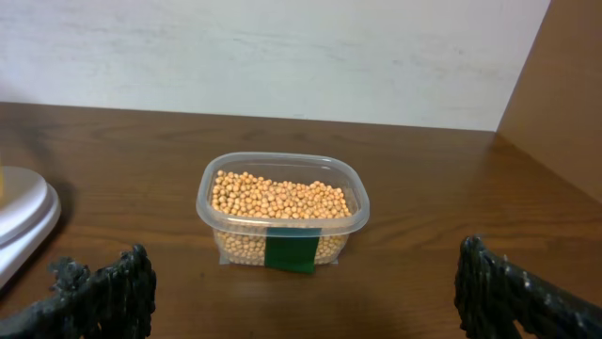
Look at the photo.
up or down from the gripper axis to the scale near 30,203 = down
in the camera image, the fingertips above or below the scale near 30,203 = below
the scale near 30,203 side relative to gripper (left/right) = left
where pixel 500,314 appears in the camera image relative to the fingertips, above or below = below
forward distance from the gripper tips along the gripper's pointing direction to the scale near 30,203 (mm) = 175
